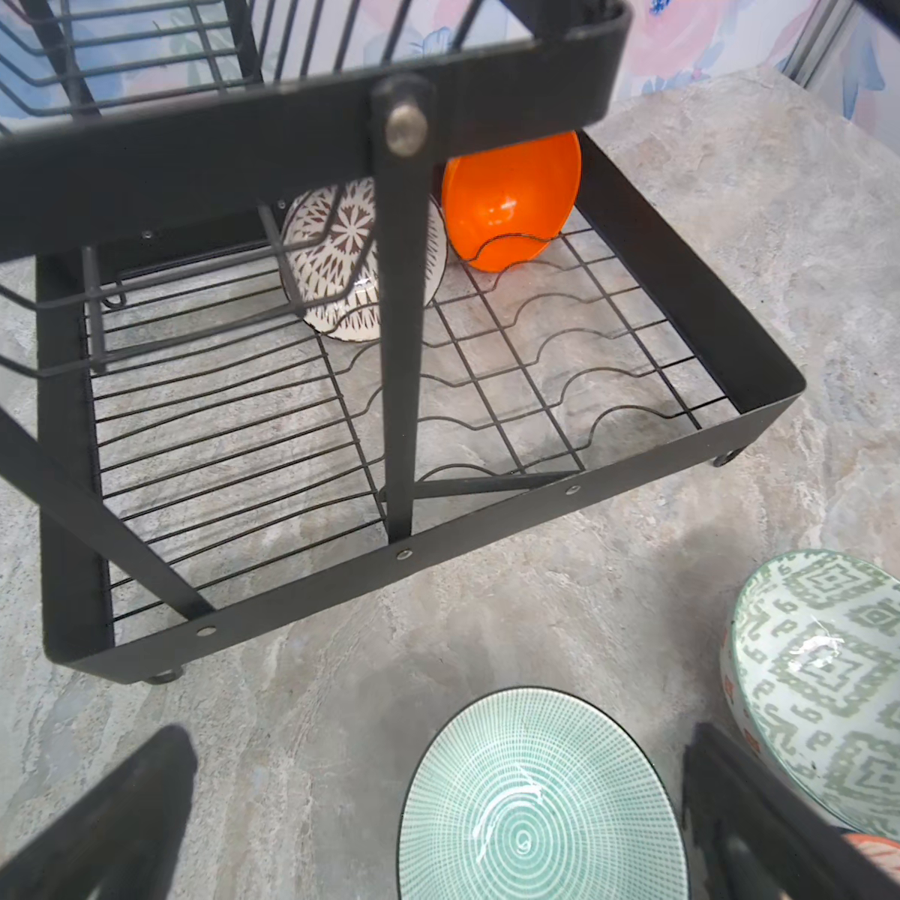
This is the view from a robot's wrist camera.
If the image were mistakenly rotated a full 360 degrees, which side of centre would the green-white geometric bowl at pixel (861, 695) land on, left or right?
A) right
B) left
A
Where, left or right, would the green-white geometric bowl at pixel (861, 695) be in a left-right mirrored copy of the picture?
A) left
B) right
A
